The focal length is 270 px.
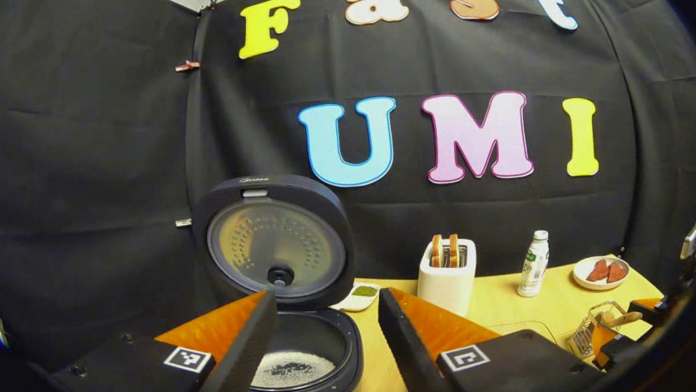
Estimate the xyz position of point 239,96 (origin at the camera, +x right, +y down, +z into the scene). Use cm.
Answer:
(-42.2, -43.9, 91.1)

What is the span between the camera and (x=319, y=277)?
1.284 feet

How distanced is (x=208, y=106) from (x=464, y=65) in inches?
39.64

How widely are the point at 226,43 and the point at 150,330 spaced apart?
1385 mm

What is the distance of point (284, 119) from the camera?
884mm

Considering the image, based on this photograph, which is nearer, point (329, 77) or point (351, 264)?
point (351, 264)

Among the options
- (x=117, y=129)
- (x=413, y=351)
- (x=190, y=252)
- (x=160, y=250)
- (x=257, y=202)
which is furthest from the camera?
(x=190, y=252)

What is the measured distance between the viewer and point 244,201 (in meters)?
0.318

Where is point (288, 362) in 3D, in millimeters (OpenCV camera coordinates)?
(-92, 325, 360)

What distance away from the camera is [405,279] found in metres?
0.847

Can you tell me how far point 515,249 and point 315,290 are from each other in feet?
2.157

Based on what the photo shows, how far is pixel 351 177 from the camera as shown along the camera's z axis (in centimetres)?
86.1

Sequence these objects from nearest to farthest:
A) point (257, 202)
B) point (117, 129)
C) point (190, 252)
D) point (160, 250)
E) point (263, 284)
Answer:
point (257, 202) < point (263, 284) < point (117, 129) < point (160, 250) < point (190, 252)

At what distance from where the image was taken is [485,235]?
2.438ft

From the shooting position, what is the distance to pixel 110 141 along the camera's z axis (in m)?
0.602

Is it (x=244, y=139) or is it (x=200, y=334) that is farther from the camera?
(x=244, y=139)

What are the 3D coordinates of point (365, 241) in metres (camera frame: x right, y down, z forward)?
(0.059, 0.173, 0.872)

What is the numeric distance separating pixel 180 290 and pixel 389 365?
0.839 metres

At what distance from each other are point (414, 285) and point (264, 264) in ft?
1.799

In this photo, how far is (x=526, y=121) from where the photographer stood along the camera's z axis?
658mm

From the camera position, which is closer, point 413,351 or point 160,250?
point 413,351

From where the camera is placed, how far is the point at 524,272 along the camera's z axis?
22.05 inches

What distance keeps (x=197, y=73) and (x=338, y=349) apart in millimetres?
1244
